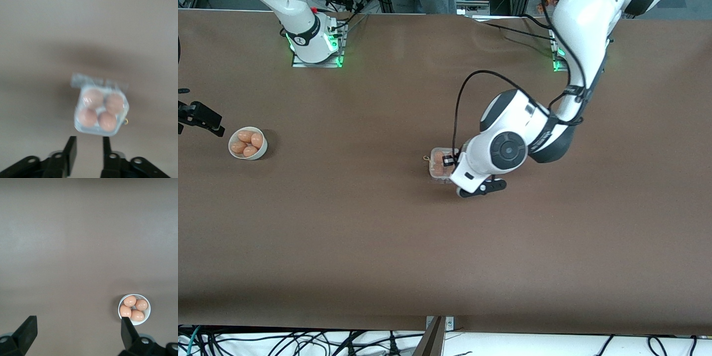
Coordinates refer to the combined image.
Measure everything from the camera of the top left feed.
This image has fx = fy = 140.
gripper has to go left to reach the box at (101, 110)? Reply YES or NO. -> NO
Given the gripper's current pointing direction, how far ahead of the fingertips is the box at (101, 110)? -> Roughly 0.159 m.
